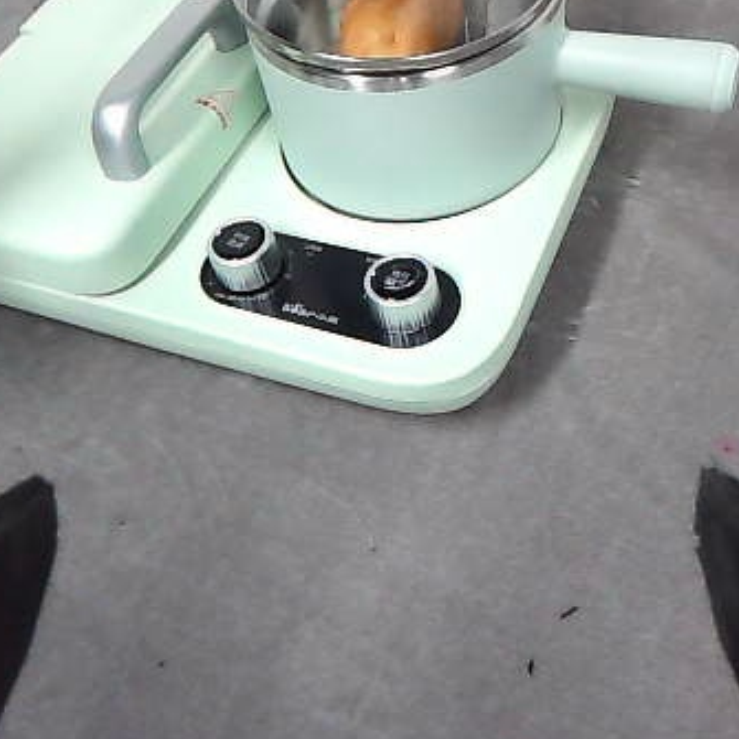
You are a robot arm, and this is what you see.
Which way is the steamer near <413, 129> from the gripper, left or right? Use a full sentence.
With respect to the fingers, the steamer near <413, 129> is located on the right.
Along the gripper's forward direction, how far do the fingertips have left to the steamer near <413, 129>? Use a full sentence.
The approach depth from the fingertips to the steamer near <413, 129> is about 0.335 meters.
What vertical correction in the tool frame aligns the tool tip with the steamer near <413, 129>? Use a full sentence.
For the arm to point straight at the steamer near <413, 129>, its up/down shift in the end effector's frame is 0.031 meters down.
